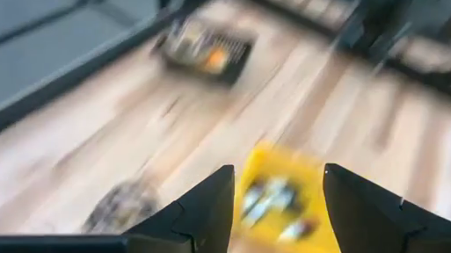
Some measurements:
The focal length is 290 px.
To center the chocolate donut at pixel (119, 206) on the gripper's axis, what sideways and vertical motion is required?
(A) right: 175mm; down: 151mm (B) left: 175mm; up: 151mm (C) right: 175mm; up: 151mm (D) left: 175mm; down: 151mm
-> D
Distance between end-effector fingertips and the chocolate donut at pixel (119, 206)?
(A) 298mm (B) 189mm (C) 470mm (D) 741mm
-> A
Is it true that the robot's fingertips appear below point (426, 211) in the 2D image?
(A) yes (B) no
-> B
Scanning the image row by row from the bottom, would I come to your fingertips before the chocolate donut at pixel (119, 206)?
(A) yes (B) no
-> B
